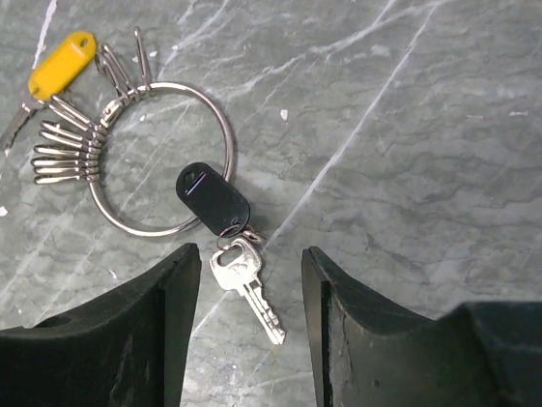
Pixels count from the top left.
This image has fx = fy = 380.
Q1. With x increasing to the right across the image, is the x-coordinate of the yellow-headed key at (74, 54) greater than that of the small black-headed key at (210, 196)?
A1. no

Q2. If a loop walks image rows from top to bottom, which of the yellow-headed key at (74, 54) or the small black-headed key at (210, 196) does it hit first?
A2. the yellow-headed key

Q3. Going sideways from the left border of the picture to the small black-headed key at (210, 196), would the path cross the yellow-headed key at (74, 54)'s horizontal position?
A3. yes

